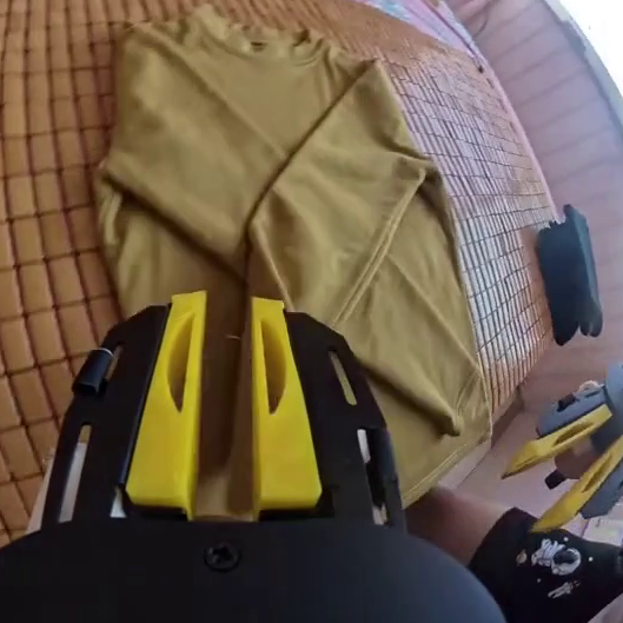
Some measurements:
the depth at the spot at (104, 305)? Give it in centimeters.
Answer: 21.3
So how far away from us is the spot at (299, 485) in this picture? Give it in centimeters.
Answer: 6.6
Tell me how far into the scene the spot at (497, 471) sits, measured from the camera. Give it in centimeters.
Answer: 131.6
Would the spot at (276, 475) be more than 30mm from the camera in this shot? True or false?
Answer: True.
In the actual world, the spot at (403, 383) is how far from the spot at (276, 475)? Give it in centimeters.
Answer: 31.9
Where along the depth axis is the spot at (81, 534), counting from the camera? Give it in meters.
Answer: 0.041
